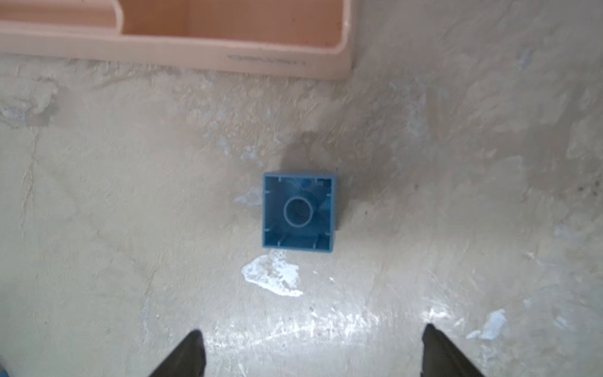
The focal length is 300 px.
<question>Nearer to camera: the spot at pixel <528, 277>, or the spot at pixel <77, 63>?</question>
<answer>The spot at pixel <528, 277>, it seems.</answer>
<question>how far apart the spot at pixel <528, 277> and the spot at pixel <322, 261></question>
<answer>Straight line: 10 centimetres.</answer>
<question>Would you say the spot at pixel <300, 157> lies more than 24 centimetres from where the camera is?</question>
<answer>no</answer>
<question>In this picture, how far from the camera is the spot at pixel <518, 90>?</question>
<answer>I'd say 13 centimetres.</answer>
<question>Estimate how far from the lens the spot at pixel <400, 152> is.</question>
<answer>Approximately 15 centimetres.</answer>
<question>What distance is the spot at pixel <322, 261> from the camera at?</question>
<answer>16 centimetres from the camera.</answer>
